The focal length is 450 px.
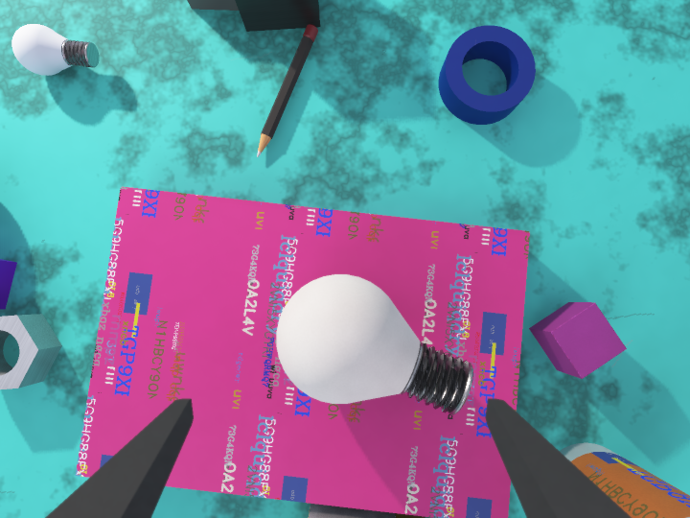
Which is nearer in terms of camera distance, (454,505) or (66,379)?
(454,505)

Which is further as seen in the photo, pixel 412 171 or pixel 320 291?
pixel 412 171

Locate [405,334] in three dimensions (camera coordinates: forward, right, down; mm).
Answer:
(194, 26, 32)

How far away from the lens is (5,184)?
0.268 m

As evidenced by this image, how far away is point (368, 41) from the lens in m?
0.275

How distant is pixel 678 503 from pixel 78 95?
367 millimetres

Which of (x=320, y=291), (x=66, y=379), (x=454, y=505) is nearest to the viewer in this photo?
(x=320, y=291)

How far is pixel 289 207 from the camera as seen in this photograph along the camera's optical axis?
0.790ft

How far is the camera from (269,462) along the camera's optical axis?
23.0cm

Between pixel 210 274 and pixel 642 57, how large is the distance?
287 millimetres

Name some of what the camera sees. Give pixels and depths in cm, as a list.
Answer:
- pencil [287,86]: 26.5 cm
- book [220,352]: 23.4 cm
- block [578,339]: 23.2 cm
- bulb [362,348]: 17.9 cm
- nut [32,350]: 23.9 cm

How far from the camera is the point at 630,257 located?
10.38 inches

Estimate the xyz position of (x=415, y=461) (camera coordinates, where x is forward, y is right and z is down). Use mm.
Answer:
(229, 36, 103)

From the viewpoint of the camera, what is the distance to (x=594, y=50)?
274mm

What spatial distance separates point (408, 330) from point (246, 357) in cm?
8.9

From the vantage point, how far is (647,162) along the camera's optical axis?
268mm

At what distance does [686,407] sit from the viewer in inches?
10.08

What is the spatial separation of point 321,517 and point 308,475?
2.2 centimetres
